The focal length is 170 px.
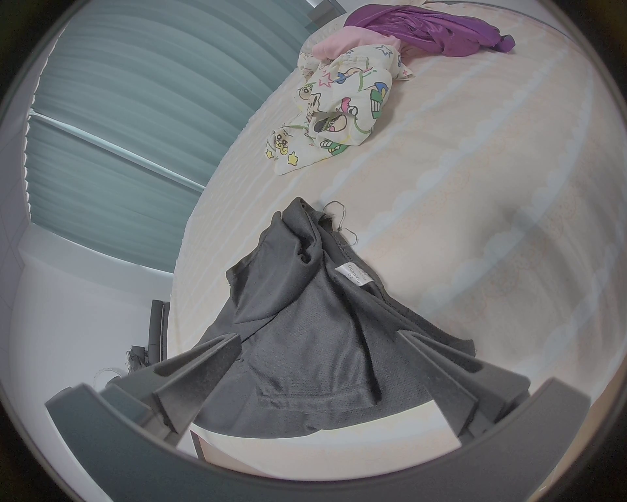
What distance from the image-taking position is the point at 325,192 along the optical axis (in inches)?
7.99

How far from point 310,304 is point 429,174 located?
0.160 metres

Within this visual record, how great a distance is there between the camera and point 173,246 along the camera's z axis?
5.976 feet

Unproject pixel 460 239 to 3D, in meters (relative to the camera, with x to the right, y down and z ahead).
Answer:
(0.106, -0.009, 0.098)

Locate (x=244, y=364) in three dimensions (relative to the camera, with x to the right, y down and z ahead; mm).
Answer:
(-92, 152, 192)

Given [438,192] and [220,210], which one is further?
[220,210]

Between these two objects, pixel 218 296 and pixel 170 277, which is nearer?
pixel 218 296

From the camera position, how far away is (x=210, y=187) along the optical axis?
0.935 metres

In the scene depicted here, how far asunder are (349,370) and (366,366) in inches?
0.54

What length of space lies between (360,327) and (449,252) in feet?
0.286

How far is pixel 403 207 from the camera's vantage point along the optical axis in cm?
13.4

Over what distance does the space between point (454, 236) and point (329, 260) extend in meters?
0.102

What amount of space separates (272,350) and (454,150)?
268mm

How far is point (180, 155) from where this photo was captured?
3.692 feet

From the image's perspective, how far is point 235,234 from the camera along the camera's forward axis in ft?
1.182

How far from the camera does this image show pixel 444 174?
0.114m

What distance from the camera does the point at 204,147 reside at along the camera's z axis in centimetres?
116.9

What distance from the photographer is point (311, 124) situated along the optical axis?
0.696ft

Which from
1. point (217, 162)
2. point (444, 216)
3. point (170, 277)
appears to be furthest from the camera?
point (170, 277)

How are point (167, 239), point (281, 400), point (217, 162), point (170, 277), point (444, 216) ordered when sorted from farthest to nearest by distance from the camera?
point (170, 277)
point (167, 239)
point (217, 162)
point (281, 400)
point (444, 216)

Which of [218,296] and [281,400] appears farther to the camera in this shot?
[218,296]

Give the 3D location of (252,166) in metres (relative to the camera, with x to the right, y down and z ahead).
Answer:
(-0.175, -0.243, 0.441)

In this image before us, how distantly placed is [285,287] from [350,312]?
64mm
